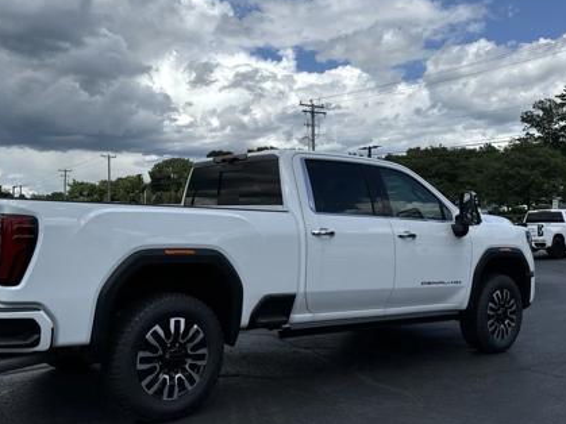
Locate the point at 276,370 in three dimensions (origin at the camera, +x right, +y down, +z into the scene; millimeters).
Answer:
(-67, 1493, 6081)

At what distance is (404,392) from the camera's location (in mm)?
5417

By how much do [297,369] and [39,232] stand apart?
3.15m

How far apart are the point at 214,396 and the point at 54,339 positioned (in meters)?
1.69

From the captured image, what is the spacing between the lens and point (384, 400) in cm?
518

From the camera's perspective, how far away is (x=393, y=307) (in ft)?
19.4

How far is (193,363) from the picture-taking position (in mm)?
4543

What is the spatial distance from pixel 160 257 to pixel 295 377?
2175 millimetres

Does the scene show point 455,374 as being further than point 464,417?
Yes

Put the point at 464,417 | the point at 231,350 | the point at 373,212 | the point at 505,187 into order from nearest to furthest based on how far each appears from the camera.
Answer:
1. the point at 464,417
2. the point at 373,212
3. the point at 231,350
4. the point at 505,187

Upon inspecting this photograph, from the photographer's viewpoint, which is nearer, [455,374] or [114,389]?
[114,389]

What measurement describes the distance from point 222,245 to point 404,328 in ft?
14.8

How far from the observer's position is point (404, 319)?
6005mm

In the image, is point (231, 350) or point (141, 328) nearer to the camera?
point (141, 328)

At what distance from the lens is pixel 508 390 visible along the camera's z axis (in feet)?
18.1

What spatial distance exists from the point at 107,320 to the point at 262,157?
215 centimetres

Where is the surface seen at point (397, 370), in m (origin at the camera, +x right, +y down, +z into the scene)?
(1.08, 1.50, 6.16)

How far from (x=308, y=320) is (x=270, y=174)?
4.18ft

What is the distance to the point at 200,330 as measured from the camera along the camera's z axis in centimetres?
452

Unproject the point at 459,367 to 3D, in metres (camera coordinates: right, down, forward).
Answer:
(1.69, 1.49, 6.28)

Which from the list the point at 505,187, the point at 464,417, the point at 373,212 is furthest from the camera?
the point at 505,187

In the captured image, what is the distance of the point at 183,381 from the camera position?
177 inches

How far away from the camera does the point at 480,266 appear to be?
262 inches
